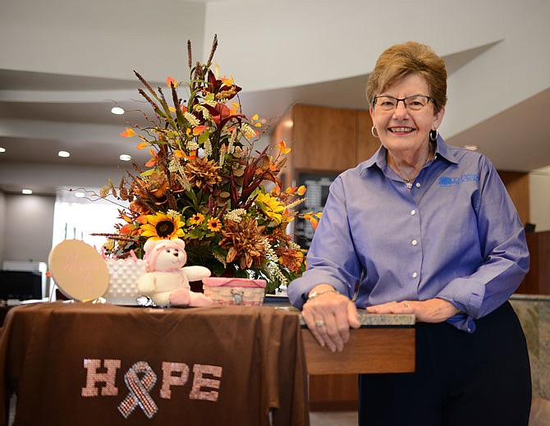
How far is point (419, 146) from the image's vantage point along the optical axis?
1436 mm

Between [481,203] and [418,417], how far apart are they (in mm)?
511

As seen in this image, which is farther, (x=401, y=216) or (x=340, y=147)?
(x=340, y=147)

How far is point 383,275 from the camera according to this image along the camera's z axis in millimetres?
1387

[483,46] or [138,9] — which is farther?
[138,9]

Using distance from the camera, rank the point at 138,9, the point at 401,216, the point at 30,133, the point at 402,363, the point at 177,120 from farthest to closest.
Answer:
the point at 30,133 > the point at 138,9 > the point at 177,120 > the point at 401,216 > the point at 402,363

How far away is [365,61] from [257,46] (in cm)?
113

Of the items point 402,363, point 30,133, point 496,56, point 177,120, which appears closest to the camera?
point 402,363

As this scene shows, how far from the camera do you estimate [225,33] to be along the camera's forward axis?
6062 mm

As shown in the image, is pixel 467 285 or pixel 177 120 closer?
pixel 467 285

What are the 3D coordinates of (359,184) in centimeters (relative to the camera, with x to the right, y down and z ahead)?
(22, -7, 151)

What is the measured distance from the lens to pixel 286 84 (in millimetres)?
5855

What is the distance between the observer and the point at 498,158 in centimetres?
703

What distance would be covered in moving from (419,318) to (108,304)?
0.61m

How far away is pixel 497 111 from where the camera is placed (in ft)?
16.9

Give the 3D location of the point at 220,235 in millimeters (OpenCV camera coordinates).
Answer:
(-145, 61, 1581)

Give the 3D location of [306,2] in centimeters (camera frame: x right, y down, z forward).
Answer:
(31, -204, 580)

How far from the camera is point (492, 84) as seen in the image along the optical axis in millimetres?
5215

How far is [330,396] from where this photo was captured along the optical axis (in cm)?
585

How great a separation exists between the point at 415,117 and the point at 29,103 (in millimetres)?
6617

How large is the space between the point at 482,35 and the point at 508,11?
0.91 feet

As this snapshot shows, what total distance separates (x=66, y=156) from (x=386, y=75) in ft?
28.1

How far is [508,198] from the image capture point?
4.63ft
